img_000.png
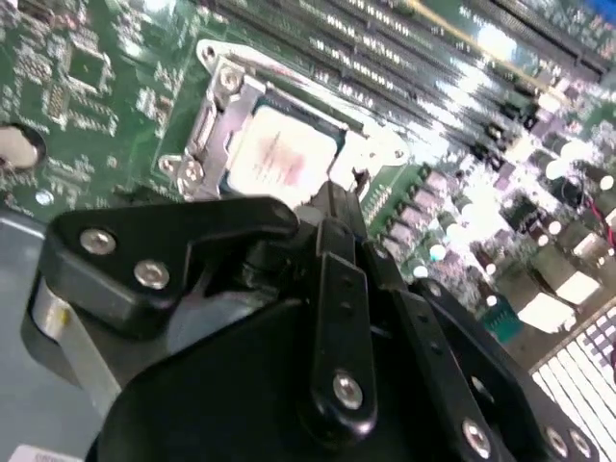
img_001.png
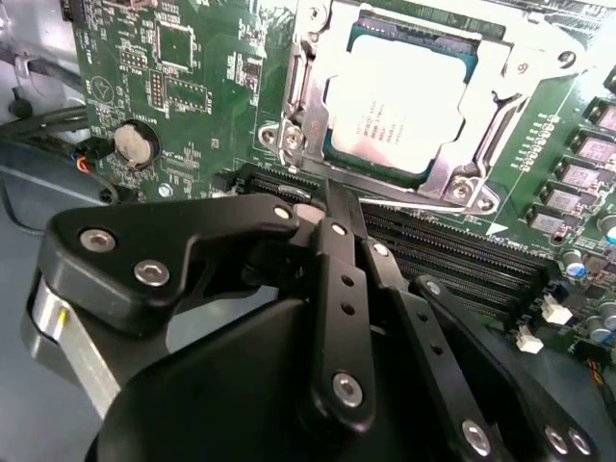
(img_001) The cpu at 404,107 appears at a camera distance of 13.4 cm.
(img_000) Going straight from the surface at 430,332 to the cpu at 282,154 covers 10.9 cm.
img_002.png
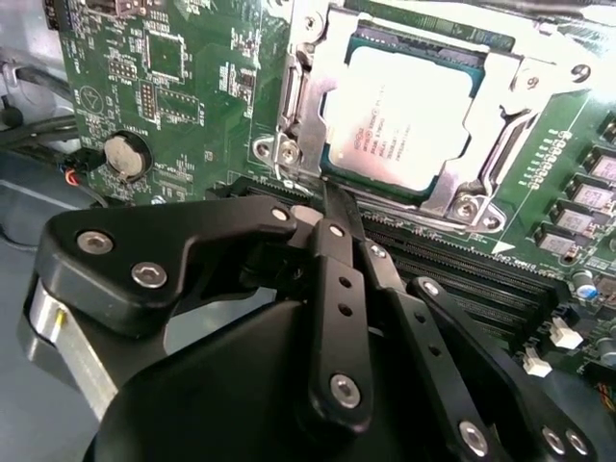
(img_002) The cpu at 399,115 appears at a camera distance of 12.6 cm.
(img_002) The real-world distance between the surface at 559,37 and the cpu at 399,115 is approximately 4.8 cm.
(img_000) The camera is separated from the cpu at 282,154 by 17.2 cm.
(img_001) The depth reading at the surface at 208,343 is 6.8 cm.
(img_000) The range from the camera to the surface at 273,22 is 15.1 cm.
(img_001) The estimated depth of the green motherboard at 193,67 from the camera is 15.9 cm.
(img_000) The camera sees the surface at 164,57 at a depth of 16.0 cm.
